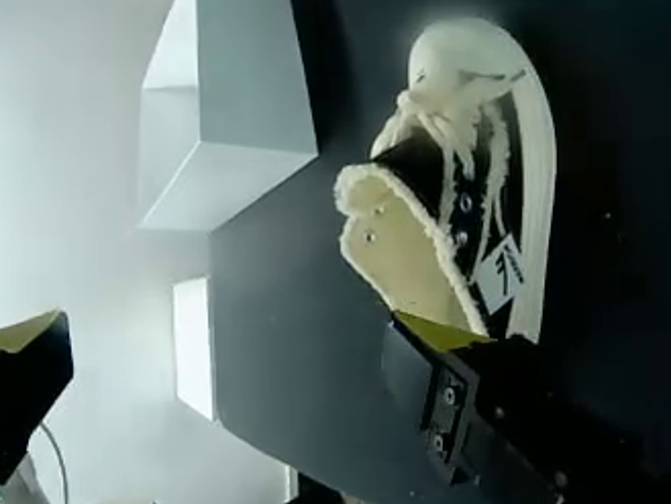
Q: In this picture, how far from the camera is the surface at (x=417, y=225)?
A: 0.28 m
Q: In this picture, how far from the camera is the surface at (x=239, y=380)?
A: 0.67 m
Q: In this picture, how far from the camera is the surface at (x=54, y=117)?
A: 1.31 m
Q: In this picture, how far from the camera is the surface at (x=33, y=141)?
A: 1.26 m
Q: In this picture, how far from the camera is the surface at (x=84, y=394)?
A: 1.29 m
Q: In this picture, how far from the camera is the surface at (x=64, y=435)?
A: 1.22 m
